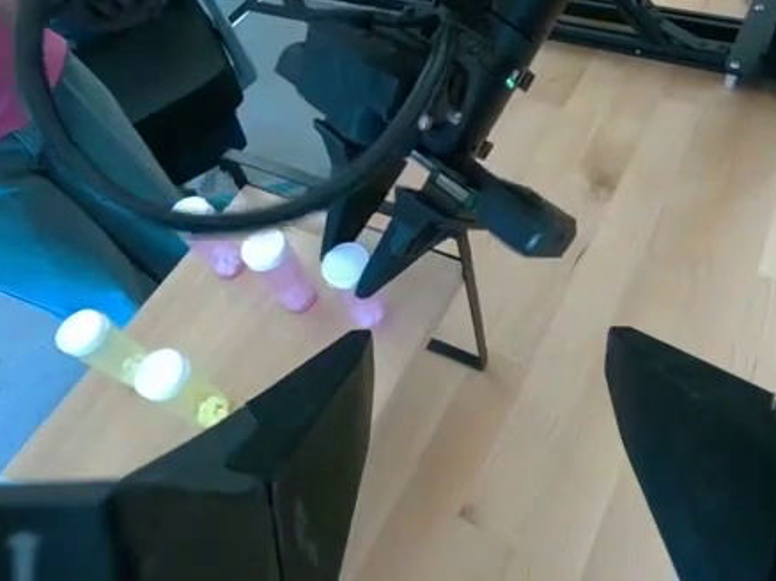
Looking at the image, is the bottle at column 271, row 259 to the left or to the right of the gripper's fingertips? left
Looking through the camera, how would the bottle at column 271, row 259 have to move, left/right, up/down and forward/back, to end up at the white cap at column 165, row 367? 4.7 cm left; 5.7 cm down; 3.2 cm back
